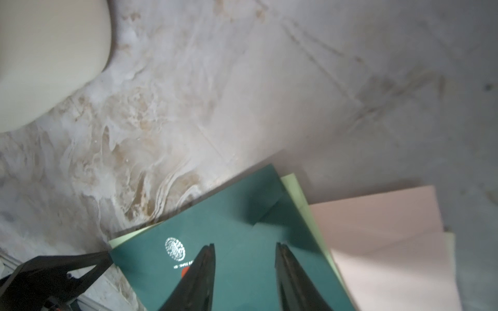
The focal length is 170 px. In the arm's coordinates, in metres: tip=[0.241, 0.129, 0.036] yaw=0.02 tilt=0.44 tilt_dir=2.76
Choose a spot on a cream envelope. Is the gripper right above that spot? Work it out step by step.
Cream envelope: pixel (382, 233)
Spot straight below the gripper: (257, 232)
Error right in the picture ≈ 0.064 m
Error up in the picture ≈ 0.015 m
Picture right, in the arm's axes = (cos(yaw), sin(yaw)) = (cos(0.02), sin(0.02)) = (1.000, 0.020)
Picture up, in the arm's axes = (-sin(yaw), cos(yaw)) = (-0.020, 1.000)
Move = error right · picture right + error up · picture up = 0.064 · (1.000, 0.020) + 0.015 · (-0.020, 1.000) = (0.064, 0.016) m
Goal = tip + move = (0.241, 0.129) + (0.064, 0.016) = (0.305, 0.145) m
Distance to move = √(0.064² + 0.016²) = 0.066 m
Lined up (within 0.02 m)? 0.066 ≥ 0.02, so no
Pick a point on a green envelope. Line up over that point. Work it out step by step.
Green envelope: pixel (249, 217)
Spot straight below the gripper: (257, 232)
Error right in the picture ≈ -0.006 m
Error up in the picture ≈ 0.009 m
Picture right, in the arm's axes = (cos(yaw), sin(yaw)) = (cos(0.02), sin(0.02)) = (1.000, 0.020)
Picture up, in the arm's axes = (-sin(yaw), cos(yaw)) = (-0.020, 1.000)
Move = error right · picture right + error up · picture up = -0.006 · (1.000, 0.020) + 0.009 · (-0.020, 1.000) = (-0.006, 0.009) m
Goal = tip + move = (0.241, 0.129) + (-0.006, 0.009) = (0.235, 0.138) m
Distance to move = √((-0.006)² + 0.009²) = 0.011 m
Lined up before moving (within 0.02 m)? 0.011 < 0.02, so yes
